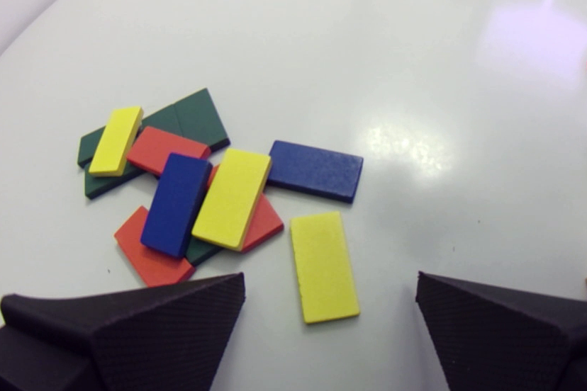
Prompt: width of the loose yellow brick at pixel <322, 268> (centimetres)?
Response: Around 2.1cm, I'd say.

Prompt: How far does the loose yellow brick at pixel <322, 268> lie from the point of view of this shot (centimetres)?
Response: Approximately 12.0cm.

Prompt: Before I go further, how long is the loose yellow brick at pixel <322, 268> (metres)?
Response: I'd guess 0.042m.

